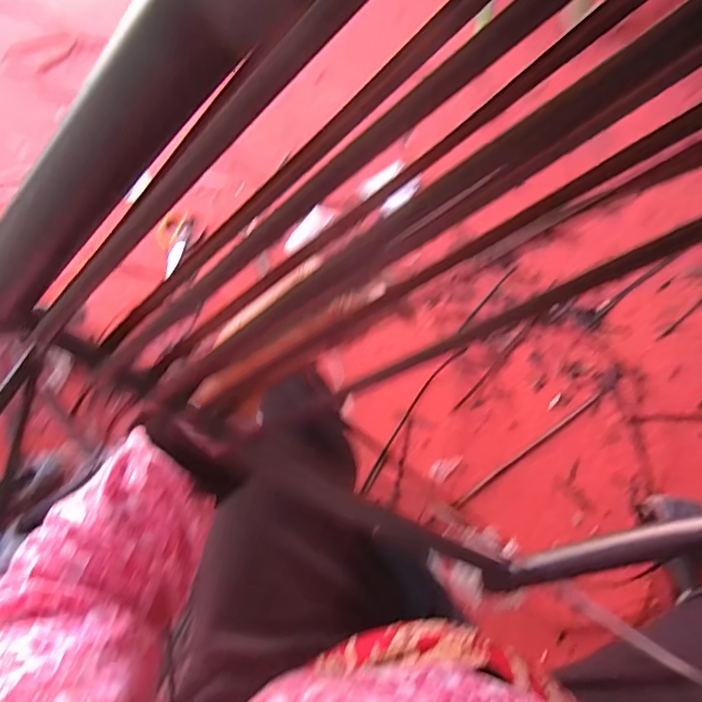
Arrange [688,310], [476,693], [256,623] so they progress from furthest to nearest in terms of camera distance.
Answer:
[688,310], [256,623], [476,693]

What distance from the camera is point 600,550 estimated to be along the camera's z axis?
42.4 cm

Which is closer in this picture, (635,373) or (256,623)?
(256,623)

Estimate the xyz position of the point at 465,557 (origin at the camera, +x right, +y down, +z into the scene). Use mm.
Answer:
(106, 192, 472)

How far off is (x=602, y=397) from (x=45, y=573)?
102.0 cm

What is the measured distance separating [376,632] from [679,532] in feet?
0.851

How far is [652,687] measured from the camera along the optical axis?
1.534 ft

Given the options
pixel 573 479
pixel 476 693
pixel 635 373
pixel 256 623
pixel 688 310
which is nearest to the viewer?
pixel 476 693

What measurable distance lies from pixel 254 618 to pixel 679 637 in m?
0.550

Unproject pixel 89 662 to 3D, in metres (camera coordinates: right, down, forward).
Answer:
(-0.145, 0.173, 0.282)

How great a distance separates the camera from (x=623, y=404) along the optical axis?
1047 mm

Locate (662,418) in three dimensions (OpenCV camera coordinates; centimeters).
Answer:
(62.5, 13.6, 102.1)

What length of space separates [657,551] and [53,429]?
100.6 cm

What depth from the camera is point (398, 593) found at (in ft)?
1.726

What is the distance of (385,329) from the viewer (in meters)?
1.096

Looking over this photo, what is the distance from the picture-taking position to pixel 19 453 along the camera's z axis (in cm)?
87.3

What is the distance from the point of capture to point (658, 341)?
1.141 m

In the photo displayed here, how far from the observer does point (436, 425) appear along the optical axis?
0.992 m

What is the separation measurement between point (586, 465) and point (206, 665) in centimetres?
78.0

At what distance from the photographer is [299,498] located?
0.501 metres

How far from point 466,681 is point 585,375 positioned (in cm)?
86.6

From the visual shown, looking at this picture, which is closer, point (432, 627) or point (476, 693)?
point (476, 693)
